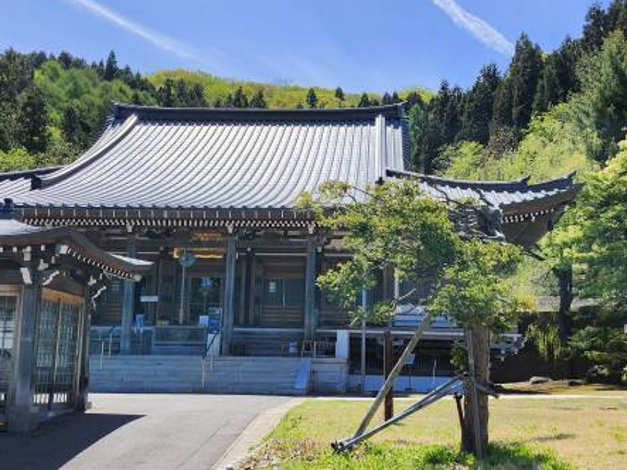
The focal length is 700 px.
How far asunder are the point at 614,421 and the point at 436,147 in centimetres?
5078

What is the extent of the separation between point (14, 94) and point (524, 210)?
48027 mm

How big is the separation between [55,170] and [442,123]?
138 feet

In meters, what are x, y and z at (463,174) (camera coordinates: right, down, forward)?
(10.09, -4.04, 47.16)

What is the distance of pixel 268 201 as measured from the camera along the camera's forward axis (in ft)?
65.7

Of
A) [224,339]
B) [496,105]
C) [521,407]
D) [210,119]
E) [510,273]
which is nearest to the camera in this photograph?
[510,273]

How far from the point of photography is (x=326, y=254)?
2234cm

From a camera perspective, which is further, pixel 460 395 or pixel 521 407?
pixel 521 407

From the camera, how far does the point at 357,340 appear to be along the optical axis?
2070 cm

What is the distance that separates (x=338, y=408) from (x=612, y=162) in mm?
14646

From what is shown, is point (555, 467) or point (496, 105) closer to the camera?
point (555, 467)

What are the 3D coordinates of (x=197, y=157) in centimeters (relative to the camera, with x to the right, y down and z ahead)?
(-435, -289, 2651)

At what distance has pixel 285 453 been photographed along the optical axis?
23.6 feet

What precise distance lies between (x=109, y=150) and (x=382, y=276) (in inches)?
549

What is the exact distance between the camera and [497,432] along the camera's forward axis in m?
8.65

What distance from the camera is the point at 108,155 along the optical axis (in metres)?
26.7

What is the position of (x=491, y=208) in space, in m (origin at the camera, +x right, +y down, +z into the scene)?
(2.09, -0.31, 8.21)

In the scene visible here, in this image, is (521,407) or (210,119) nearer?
(521,407)

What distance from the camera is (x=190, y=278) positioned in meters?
22.4

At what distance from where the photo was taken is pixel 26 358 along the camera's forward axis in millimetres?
10556

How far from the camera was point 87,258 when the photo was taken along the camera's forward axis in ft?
38.9

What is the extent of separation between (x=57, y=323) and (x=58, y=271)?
1192mm

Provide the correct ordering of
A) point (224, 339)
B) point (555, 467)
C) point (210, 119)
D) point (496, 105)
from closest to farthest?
point (555, 467) → point (224, 339) → point (210, 119) → point (496, 105)
